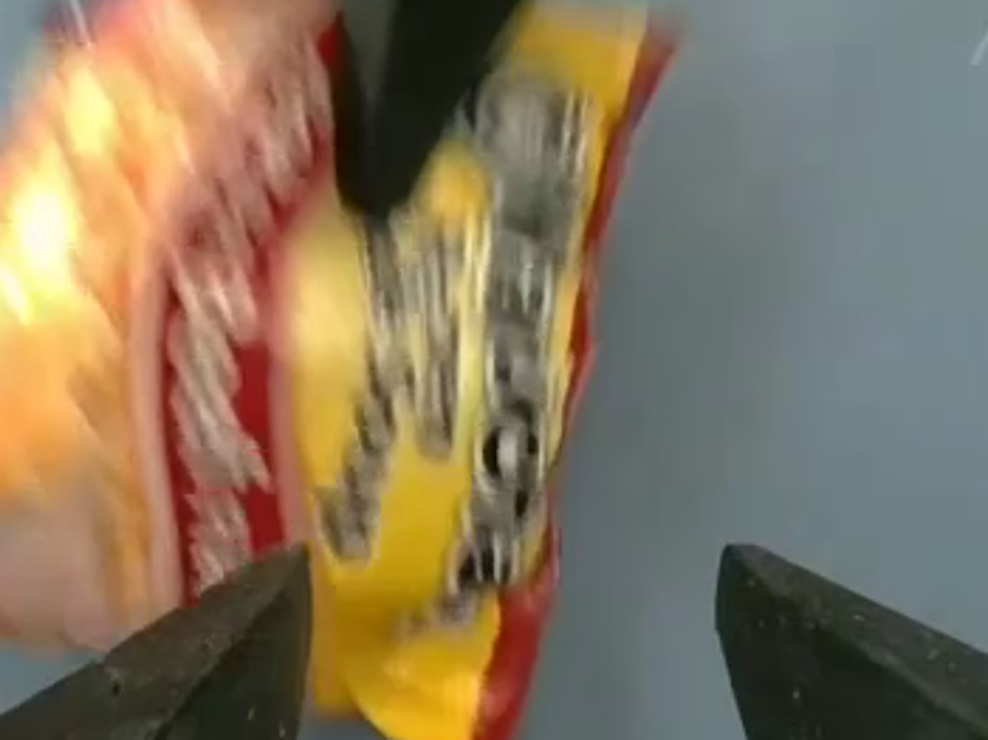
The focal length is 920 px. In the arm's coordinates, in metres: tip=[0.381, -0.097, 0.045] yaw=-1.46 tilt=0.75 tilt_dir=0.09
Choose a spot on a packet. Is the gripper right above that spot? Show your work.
Packet: pixel (196, 374)
Where the gripper would land: (505, 617)
Gap right in the image ~ -0.041 m
Gap up in the image ~ 0.026 m
Image right, in the arm's axes = (cos(yaw), sin(yaw)) = (cos(-1.46), sin(-1.46)) = (0.111, -0.994)
Image up, in the arm's axes = (-sin(yaw), cos(yaw)) = (0.994, 0.111)
Move = gap right * image right + gap up * image up = -0.041 * (0.111, -0.994) + 0.026 * (0.994, 0.111) = (0.021, 0.044) m
New position = tip + move = (0.381, -0.097) + (0.021, 0.044) = (0.402, -0.053) m
Distance to move = sqrt(0.021**2 + 0.044**2) = 0.049 m
Lined up (within 0.02 m)? 0.049 >= 0.02, so no
